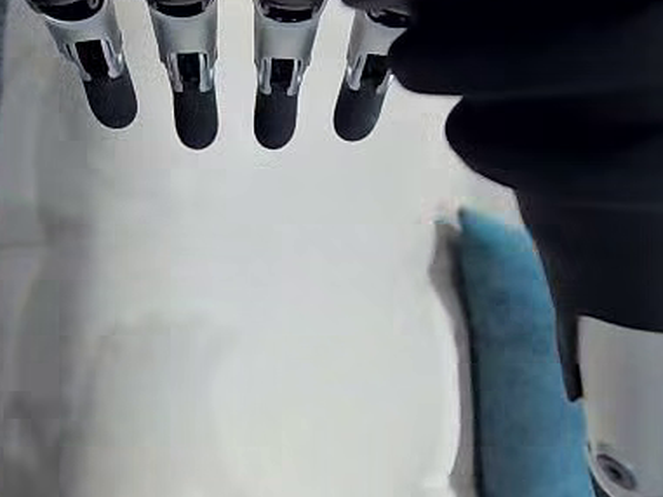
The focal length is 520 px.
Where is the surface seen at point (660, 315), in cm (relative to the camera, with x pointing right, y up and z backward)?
(3.9, -0.8, -6.7)

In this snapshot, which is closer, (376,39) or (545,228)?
(545,228)

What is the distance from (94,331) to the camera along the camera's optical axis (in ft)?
1.002

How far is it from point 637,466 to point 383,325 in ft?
0.922

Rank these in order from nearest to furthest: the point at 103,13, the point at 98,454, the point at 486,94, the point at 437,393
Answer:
1. the point at 486,94
2. the point at 103,13
3. the point at 98,454
4. the point at 437,393

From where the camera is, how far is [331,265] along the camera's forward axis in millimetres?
336

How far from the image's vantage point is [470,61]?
0.063 m

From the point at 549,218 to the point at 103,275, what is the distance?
0.294 m

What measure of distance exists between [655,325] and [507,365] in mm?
354

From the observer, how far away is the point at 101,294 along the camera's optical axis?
0.309 meters

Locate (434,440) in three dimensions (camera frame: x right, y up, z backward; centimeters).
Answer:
(7.2, -13.6, -39.1)

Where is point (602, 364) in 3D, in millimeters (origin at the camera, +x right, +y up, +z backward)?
(38, -16, -78)

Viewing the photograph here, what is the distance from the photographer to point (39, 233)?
336mm

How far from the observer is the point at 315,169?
0.335 metres

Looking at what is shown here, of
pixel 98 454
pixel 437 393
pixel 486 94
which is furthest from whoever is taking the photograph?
pixel 437 393

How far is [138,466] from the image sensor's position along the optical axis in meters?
0.280

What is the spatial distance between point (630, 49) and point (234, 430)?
273mm

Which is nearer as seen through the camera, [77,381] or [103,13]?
[103,13]

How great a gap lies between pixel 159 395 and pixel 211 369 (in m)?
0.031

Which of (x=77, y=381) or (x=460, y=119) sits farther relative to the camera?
(x=77, y=381)

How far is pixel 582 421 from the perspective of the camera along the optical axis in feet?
1.216

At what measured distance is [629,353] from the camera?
0.073 metres
